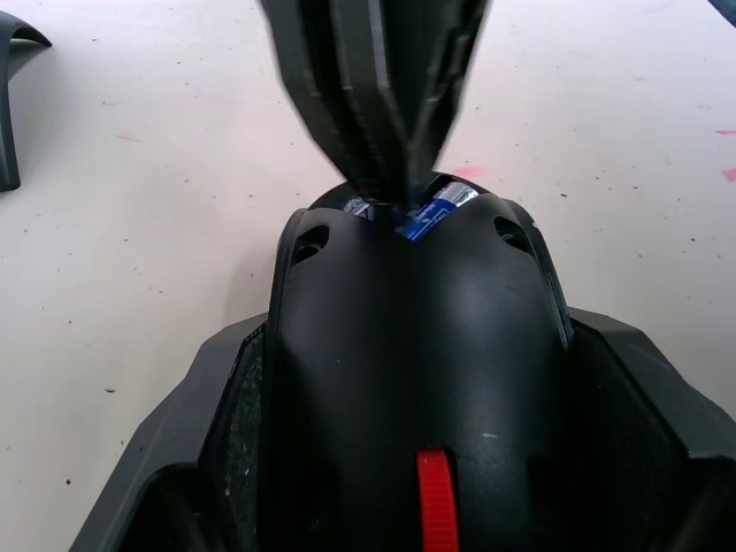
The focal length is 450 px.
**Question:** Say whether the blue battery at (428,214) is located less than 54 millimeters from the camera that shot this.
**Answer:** Nope

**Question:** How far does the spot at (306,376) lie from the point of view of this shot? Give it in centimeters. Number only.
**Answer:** 7.7

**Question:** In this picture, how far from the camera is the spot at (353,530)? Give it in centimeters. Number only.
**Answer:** 6.6

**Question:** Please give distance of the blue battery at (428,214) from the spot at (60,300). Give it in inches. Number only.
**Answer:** 3.8

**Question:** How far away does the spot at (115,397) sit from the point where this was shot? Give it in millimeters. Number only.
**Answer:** 100

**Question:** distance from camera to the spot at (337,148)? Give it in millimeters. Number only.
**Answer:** 77

